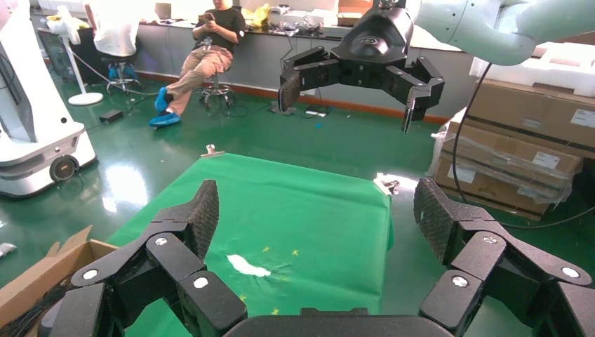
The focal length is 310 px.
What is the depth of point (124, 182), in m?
2.28
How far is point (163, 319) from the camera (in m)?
0.51
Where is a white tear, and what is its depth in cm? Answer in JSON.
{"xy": [238, 261], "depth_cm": 61.9}
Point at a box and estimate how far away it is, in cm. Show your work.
Pixel: (539, 115)
Edges: (529, 141), (544, 88)
Size in pixels = √((544 − 529)² + (141 − 88)²) = 55 px
Real size ≈ 27.5 cm
Distance = focal length × real size / size in pixels = 310 × 27.5 / 55 = 155.0 cm
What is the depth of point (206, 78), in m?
3.08
